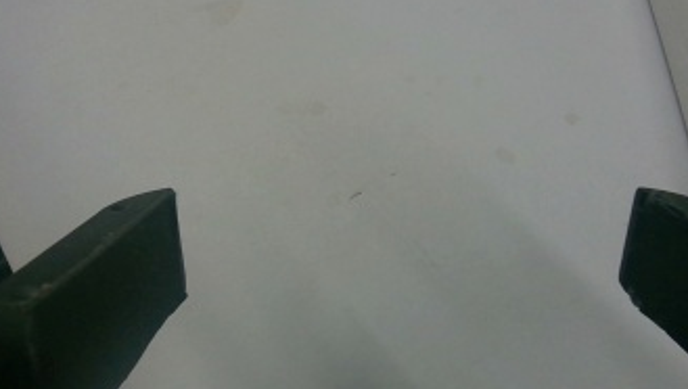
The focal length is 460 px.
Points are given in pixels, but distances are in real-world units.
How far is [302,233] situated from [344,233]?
0.65 inches

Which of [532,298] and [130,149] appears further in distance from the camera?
[130,149]

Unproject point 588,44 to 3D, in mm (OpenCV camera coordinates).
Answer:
(133, -81, 237)

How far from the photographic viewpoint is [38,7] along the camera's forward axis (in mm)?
249

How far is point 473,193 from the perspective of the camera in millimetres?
190

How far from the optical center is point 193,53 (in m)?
0.23

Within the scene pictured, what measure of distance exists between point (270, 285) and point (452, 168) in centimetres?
9.1

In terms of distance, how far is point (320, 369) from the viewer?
0.511 feet

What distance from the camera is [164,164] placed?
0.20m

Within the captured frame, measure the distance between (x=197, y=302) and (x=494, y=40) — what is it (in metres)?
0.19

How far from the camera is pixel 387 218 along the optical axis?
184 mm

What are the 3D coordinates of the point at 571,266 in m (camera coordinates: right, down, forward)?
(0.088, 0.028, 0.174)

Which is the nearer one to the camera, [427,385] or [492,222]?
[427,385]

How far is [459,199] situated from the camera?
18.9 centimetres

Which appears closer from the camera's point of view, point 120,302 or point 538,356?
point 120,302

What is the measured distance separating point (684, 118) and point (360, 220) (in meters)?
0.16

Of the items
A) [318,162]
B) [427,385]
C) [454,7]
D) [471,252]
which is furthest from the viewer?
[454,7]

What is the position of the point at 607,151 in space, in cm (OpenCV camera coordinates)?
(12.0, -2.0, 20.1)

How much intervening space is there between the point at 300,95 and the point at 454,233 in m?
0.10

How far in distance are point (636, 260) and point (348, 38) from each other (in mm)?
187

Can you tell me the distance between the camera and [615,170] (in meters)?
0.20

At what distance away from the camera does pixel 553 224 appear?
0.599 ft

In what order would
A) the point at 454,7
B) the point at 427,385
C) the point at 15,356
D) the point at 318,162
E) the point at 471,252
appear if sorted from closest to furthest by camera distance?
1. the point at 15,356
2. the point at 427,385
3. the point at 471,252
4. the point at 318,162
5. the point at 454,7
